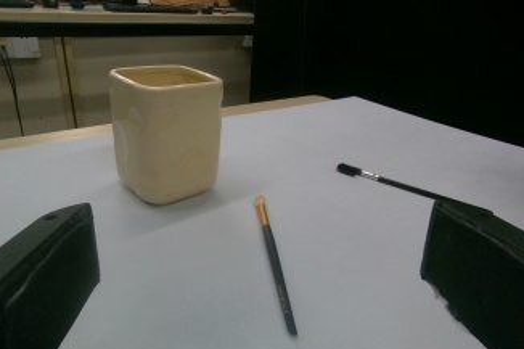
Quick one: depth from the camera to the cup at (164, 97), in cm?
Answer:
about 27.0 cm
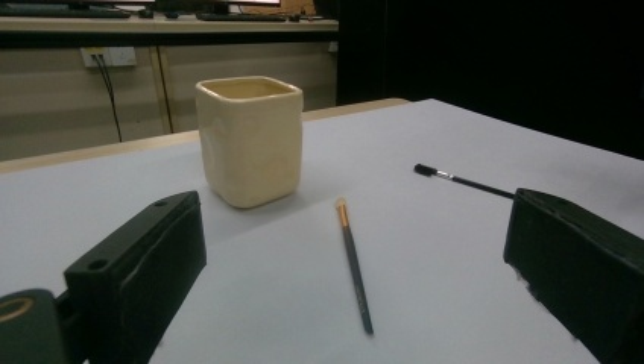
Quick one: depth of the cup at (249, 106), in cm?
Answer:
about 27.1 cm
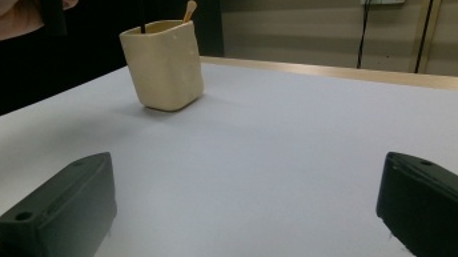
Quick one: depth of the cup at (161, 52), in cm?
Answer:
about 36.4 cm
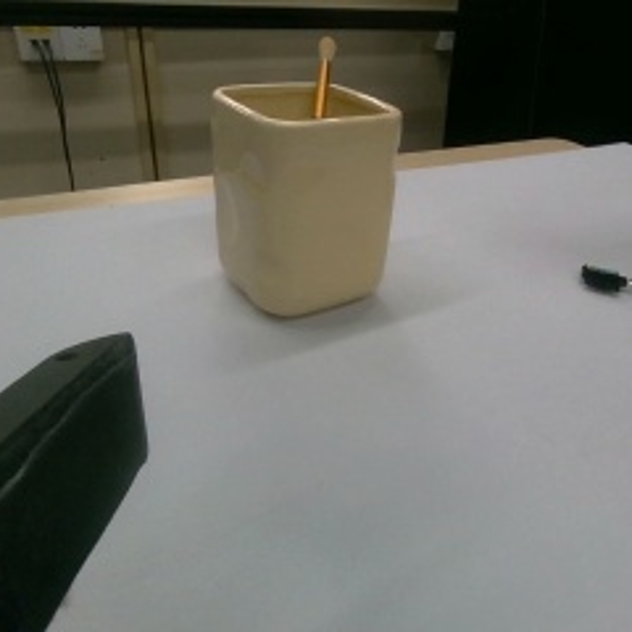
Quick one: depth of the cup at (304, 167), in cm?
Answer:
about 26.9 cm
